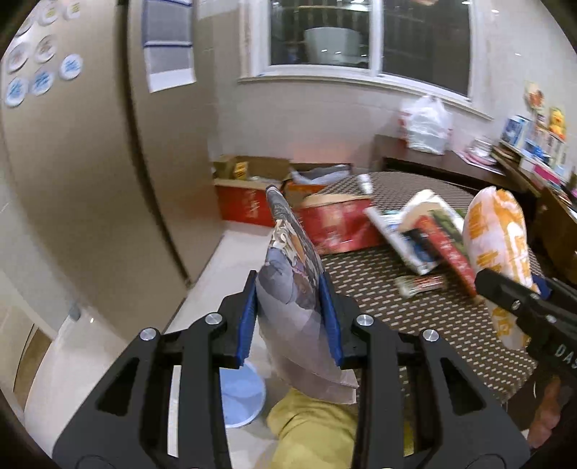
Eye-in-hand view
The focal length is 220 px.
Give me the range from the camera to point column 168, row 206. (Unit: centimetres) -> 82.3
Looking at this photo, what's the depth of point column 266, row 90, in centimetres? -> 116.2
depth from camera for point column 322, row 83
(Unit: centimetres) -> 107.6
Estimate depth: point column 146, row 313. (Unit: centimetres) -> 72.3
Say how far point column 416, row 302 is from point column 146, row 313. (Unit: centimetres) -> 93.0
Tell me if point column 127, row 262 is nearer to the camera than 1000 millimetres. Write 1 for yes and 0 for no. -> 1
